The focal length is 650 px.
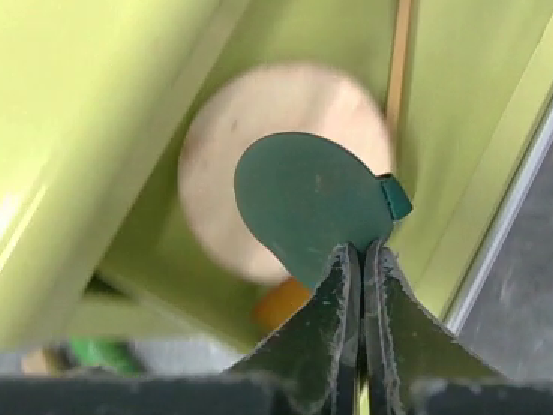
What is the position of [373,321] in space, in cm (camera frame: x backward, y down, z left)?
(-9.7, 1.7, -1.5)

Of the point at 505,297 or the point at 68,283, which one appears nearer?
the point at 68,283

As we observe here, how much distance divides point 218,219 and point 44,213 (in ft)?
0.285

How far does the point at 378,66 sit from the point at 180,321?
5.08 inches

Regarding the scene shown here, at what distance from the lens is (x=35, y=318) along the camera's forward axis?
0.188 meters

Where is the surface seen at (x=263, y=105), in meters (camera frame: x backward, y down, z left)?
(-0.261, -0.041, 0.004)

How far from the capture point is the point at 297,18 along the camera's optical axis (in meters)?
0.280

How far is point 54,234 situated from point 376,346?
0.392 ft

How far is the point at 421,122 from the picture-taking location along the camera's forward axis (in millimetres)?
261

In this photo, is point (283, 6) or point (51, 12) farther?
point (283, 6)

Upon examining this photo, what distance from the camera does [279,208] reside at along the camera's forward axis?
5.91 inches

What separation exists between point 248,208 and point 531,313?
0.209 metres

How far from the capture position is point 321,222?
149 mm

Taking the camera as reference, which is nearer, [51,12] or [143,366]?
[51,12]

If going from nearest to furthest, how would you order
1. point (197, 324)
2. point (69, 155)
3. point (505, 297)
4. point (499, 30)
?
point (69, 155) → point (197, 324) → point (499, 30) → point (505, 297)

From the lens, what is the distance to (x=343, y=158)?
0.147 metres

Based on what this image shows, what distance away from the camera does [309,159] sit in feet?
0.483

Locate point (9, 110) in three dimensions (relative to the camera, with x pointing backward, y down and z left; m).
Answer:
(-0.182, -0.026, 0.069)

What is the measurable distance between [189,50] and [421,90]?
4.41 inches

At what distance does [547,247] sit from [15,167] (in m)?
0.243

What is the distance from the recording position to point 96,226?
0.193 meters

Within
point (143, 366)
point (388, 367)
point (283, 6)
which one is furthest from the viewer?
point (143, 366)

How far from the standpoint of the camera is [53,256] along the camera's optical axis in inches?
7.24
